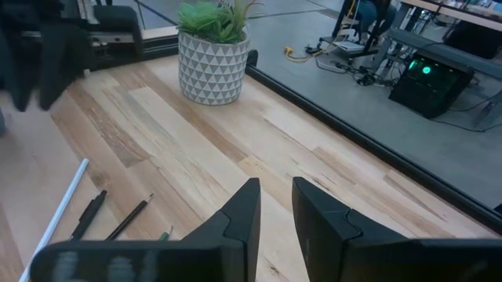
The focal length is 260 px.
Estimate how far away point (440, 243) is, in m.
0.04
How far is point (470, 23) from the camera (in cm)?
233.2
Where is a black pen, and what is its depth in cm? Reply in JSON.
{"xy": [89, 214], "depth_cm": 29.5}
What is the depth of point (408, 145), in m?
2.07
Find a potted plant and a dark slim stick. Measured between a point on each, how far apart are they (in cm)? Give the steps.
Potted plant: at (213, 39), depth ≈ 44.2 cm
Dark slim stick: at (135, 212), depth ≈ 30.9 cm
Offset across the image ≈ 27.5 cm
Depth offset = 44.2 - 30.9 = 13.3 cm
Distance = √(offset across the image² + depth offset²) = √(27.5² + 13.3²) = 30.5 cm
